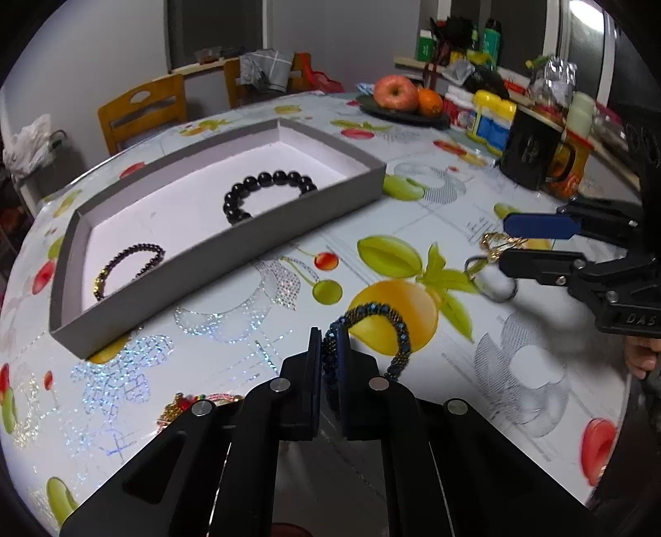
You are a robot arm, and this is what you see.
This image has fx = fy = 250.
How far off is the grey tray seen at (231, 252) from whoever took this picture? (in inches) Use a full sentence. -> The distance from the camera to the grey tray seen at (231, 252) is 6 in.
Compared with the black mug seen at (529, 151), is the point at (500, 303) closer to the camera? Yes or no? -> yes
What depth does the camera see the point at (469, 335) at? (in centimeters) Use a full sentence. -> The camera is separated from the point at (469, 335) by 14 cm.
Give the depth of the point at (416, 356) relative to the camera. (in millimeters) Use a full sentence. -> Measured from the camera, the point at (416, 356) is 132 mm away.
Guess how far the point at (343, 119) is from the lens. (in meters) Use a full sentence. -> The estimated depth of the point at (343, 119) from the camera is 0.41 m.
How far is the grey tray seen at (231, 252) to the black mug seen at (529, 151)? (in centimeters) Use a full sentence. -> The distance from the grey tray seen at (231, 252) to the black mug seen at (529, 151) is 40 cm.
